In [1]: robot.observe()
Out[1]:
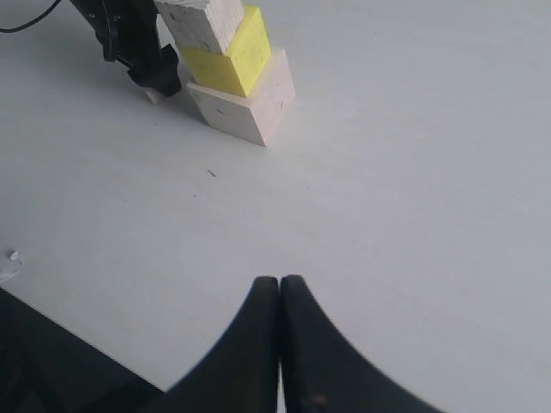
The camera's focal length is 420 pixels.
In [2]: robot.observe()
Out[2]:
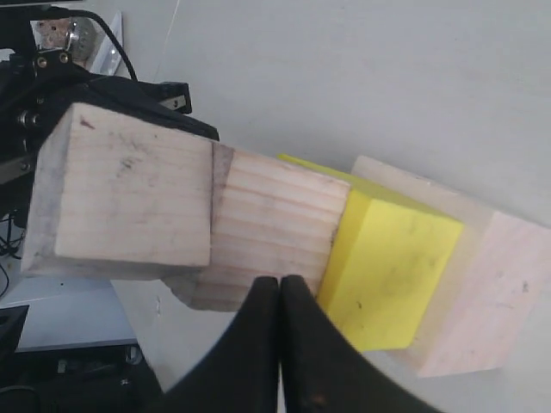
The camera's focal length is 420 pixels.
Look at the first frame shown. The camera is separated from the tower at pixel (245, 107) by 17 in.
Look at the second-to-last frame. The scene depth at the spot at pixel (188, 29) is 14 in.
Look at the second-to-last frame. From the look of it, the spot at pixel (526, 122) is 17 in from the camera.
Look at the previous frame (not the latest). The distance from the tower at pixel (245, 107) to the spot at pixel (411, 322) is 10 in.
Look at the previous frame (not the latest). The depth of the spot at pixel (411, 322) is 15 in.
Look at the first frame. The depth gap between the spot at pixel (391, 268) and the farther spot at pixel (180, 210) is 3 in.
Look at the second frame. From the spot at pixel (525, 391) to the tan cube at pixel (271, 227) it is 7 in.
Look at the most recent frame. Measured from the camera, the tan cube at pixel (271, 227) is 5 in away.
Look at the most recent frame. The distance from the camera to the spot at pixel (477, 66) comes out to 11 in.
